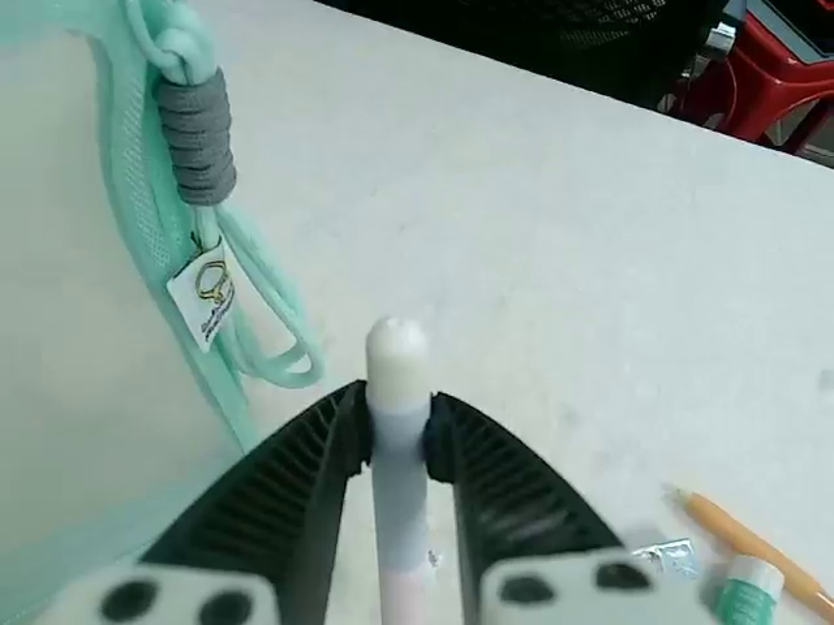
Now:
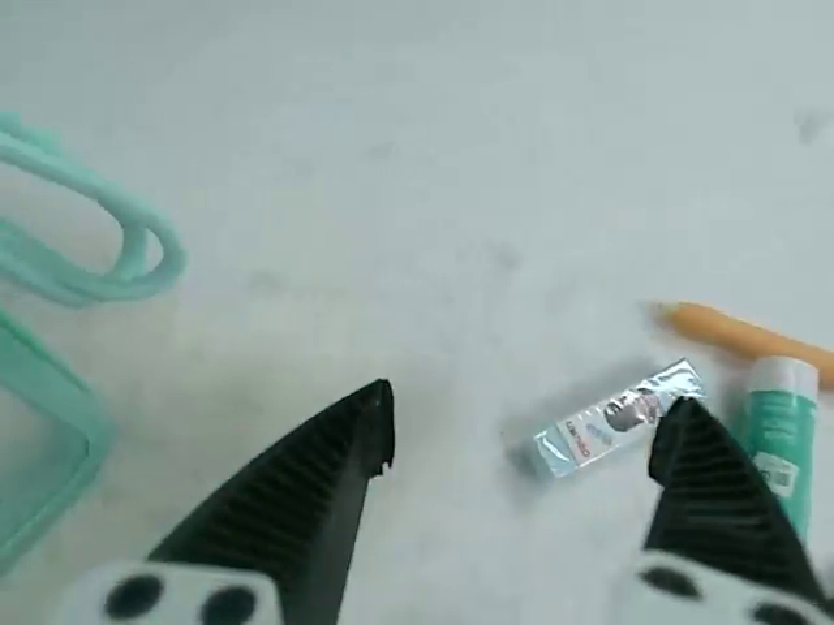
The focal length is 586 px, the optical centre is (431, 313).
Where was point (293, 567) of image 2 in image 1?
on the gripper
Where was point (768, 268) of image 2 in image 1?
[768, 484]
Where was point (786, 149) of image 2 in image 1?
[806, 390]
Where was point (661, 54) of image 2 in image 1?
[726, 286]
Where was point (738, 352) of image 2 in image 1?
[730, 544]
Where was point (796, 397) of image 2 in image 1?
[764, 594]
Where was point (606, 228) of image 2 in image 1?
[652, 415]
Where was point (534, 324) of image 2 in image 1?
[581, 476]
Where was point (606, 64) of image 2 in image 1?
[682, 283]
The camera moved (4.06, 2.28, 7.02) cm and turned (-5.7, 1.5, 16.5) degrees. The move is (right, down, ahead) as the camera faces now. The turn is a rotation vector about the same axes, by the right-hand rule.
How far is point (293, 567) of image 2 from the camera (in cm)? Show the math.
Match in image 1: it moves with the camera, so can't triangulate
Depth by eye ≈ 9.0 cm
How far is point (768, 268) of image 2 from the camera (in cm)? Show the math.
Match in image 1: (768, 484)
Lens distortion: small
Corrected for the turn = (768, 484) rotated by (5.7, -1.5, -16.5) degrees = (768, 325)
Parallax in y = 325 - 268 = 57 px
Pixels from centre = 325 - 313 = 12 px
Depth = (focal length × move down - pixels from centre × move ahead) / parallax = (586 × 2.28 - 12 × 7.02) / 57 = (1336.08 - 84.24) / 57 = 1251.84 / 57 = 22.0 cm
